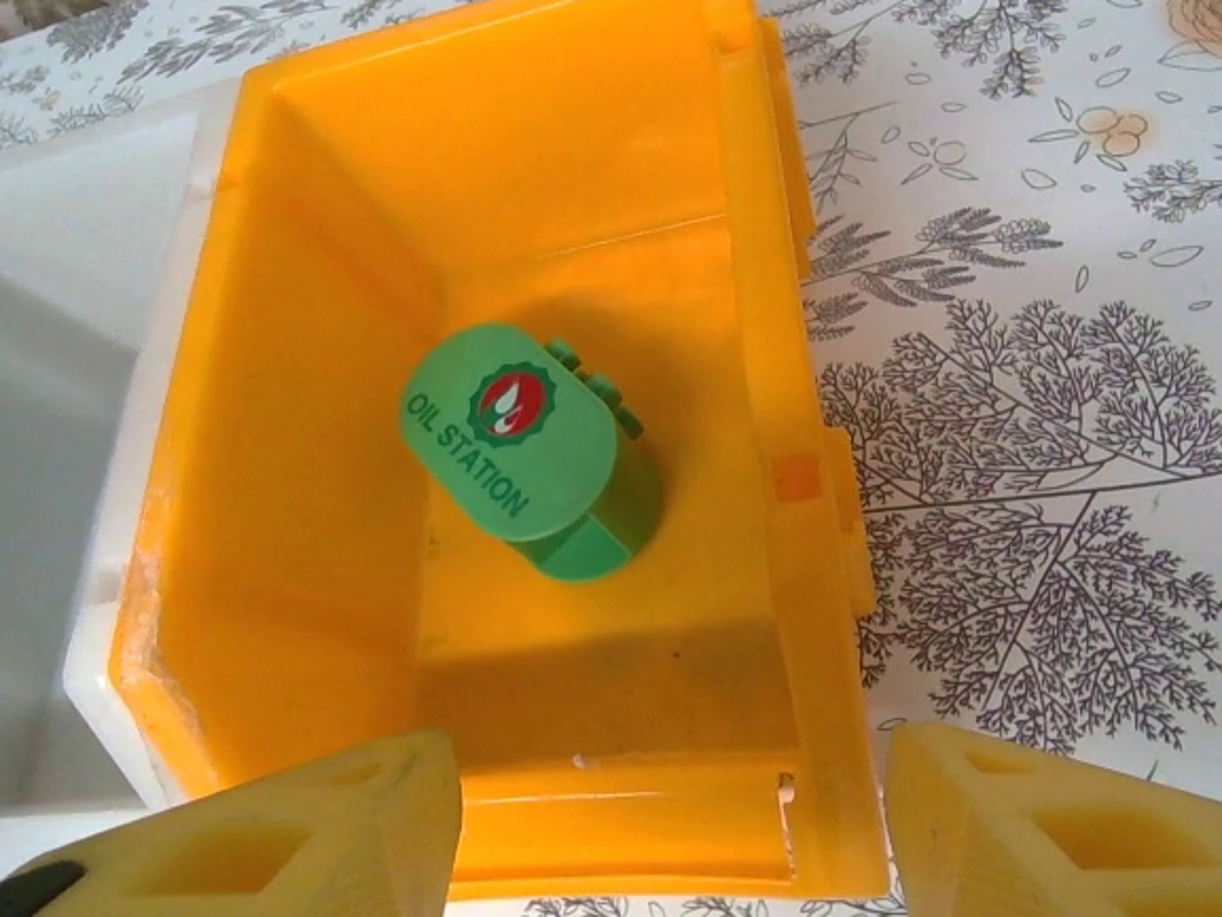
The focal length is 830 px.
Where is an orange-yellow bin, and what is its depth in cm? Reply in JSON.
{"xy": [564, 159], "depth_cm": 20.6}
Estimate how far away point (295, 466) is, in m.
0.18
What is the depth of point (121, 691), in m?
0.14
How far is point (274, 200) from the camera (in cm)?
18.6
